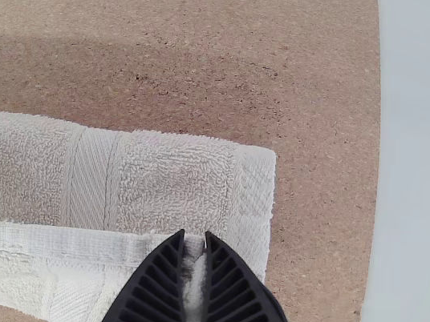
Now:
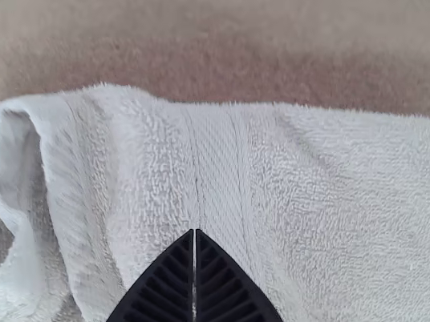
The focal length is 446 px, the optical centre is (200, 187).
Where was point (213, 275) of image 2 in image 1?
moved
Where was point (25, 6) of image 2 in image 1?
out of view
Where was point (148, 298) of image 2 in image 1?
on the gripper
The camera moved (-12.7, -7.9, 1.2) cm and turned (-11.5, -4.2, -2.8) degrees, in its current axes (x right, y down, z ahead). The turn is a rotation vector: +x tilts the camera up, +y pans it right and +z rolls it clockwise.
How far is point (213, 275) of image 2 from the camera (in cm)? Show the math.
Same point in image 1: it moved, so can't triangulate
Estimated depth ~ 12.9 cm
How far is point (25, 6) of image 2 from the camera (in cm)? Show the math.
Same point in image 1: out of view, so can't triangulate
Estimated depth ~ 18.9 cm
